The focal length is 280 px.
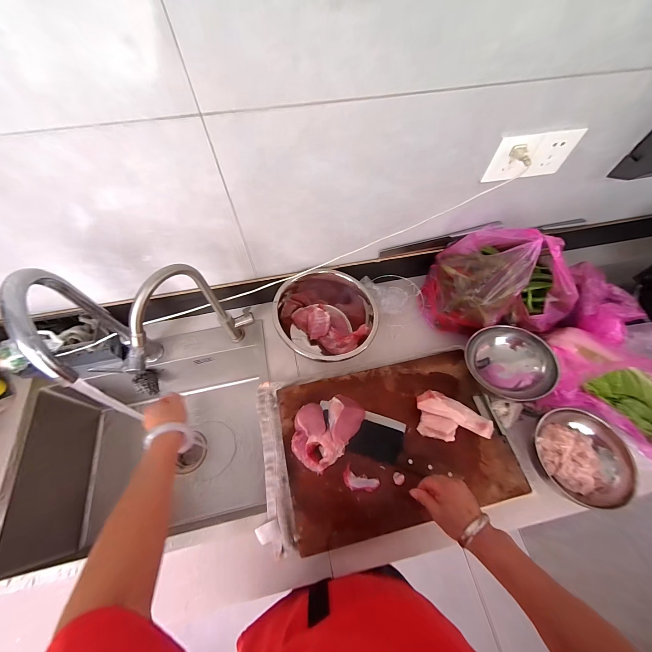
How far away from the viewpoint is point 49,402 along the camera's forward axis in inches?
26.21

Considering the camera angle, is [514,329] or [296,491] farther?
[514,329]

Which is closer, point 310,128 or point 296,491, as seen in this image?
point 310,128

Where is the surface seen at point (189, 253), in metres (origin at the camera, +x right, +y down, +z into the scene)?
(-0.284, -0.151, 0.584)

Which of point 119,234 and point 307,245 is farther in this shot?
point 307,245

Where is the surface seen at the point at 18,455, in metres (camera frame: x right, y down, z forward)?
(-0.653, 0.275, 0.597)

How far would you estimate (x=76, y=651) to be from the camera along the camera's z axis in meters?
0.220

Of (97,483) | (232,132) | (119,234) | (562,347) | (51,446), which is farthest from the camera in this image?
(97,483)

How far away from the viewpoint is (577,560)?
1.090 metres

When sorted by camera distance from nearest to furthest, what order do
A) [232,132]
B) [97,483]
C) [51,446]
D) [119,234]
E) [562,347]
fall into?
[232,132], [119,234], [562,347], [51,446], [97,483]

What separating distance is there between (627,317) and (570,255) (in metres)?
0.376

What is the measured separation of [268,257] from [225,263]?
97 mm

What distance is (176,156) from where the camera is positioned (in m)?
0.421

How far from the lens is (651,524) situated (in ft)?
3.319

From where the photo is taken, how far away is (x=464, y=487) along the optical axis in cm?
42.7

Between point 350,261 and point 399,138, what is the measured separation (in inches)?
11.13

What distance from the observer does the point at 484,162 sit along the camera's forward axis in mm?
539

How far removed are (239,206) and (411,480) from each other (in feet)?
1.974

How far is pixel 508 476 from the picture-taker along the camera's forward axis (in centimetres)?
53.6

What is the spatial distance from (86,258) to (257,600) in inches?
28.34

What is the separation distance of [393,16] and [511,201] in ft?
1.618

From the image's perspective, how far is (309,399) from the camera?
2.029 feet

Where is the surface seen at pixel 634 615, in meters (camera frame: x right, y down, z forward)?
(1.104, 1.033, 1.006)
